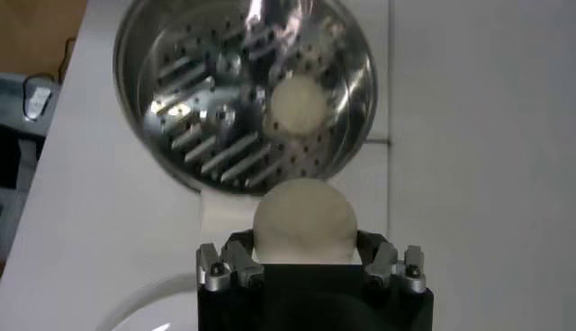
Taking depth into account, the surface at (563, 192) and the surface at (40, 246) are 103.3 cm apart.
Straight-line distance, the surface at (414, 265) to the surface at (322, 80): 32.5 cm.
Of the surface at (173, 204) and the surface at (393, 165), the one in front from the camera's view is the surface at (173, 204).
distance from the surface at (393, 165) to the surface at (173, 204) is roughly 41.9 cm
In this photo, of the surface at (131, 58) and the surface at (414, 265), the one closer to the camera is the surface at (414, 265).
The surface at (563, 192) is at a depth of 67.7 cm.
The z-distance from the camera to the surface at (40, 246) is 43.3 cm.
